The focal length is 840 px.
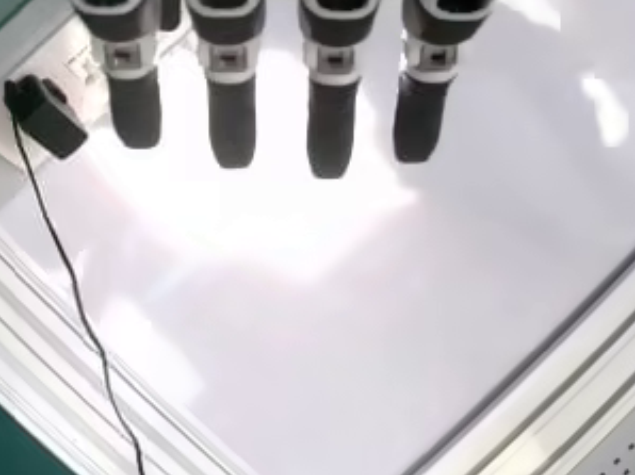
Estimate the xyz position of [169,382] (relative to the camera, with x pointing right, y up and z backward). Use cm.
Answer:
(-13.2, -13.1, -73.6)

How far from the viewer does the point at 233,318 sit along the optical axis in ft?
2.423

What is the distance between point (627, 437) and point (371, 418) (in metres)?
0.292

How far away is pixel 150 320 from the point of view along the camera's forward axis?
72.0cm

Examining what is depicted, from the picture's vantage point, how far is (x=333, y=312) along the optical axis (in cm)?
76.1

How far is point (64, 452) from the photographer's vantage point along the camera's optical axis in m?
0.724

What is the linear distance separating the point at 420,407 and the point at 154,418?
254 millimetres

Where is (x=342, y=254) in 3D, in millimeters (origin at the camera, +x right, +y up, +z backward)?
(22, -15, -750)

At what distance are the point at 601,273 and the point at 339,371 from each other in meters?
0.286

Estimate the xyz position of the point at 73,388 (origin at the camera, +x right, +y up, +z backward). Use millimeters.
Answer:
(-214, -136, -715)

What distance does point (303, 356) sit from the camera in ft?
2.503

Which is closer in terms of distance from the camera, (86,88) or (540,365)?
(86,88)

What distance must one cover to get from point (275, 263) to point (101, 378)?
0.186 meters

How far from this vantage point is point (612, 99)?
78.6 centimetres

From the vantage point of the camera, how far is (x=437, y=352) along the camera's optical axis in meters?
0.795

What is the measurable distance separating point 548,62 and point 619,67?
8.2 cm

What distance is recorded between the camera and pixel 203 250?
0.718 meters

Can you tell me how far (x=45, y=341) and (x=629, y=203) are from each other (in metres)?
0.577

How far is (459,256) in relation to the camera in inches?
30.70
